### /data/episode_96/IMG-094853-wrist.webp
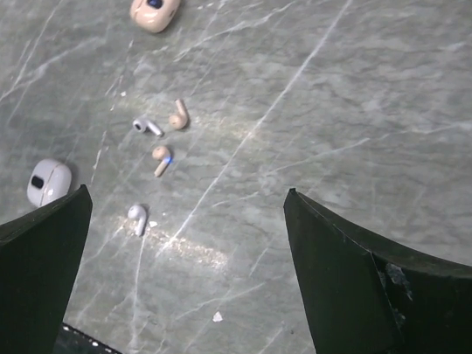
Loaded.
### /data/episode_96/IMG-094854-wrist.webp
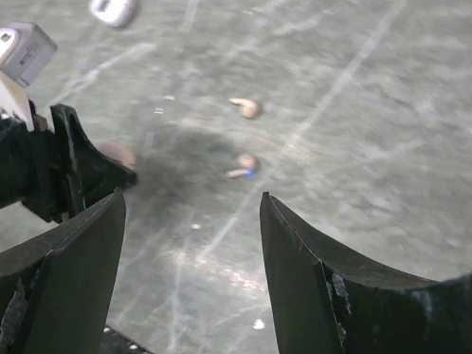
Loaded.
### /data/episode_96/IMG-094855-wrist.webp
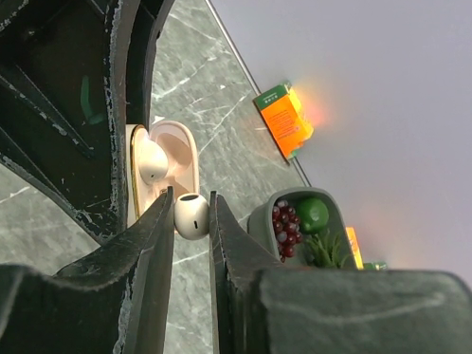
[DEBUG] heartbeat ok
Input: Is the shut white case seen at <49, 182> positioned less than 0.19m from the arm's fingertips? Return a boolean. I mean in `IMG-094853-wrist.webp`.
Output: false
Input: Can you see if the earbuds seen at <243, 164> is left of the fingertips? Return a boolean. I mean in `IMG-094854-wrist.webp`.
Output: false
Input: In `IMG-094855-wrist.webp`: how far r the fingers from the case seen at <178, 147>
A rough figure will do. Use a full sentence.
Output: The case seen at <178, 147> lies roughly 0.03m from the fingertips.
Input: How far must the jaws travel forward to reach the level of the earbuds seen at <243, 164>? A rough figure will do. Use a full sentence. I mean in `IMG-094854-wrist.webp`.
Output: Looking down the gripper's axis, the fingertips are behind the earbuds seen at <243, 164> by 0.14m.
